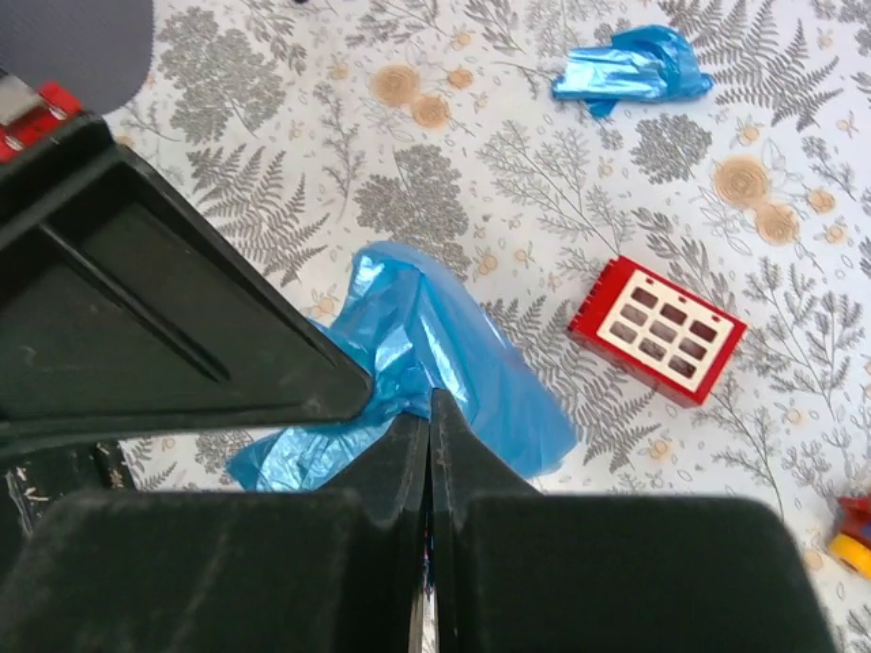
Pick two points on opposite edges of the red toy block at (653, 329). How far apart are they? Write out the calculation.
True span ≈ 9.9 cm
Edge pixels: (591, 291), (721, 370)
Span in the image = √((721 - 591)² + (370 - 291)²) = 152 px
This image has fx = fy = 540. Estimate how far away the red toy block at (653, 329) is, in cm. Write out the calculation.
Distance = focal length · true span / span in the image = 540 · 9.9 / 152 = 35.2 cm
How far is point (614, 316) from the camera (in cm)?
36.3
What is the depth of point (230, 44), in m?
0.482
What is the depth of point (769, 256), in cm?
39.2
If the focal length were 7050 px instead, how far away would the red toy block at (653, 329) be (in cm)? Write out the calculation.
Distance = focal length · true span / span in the image = 7050 · 9.9 / 152 = 459.2 cm
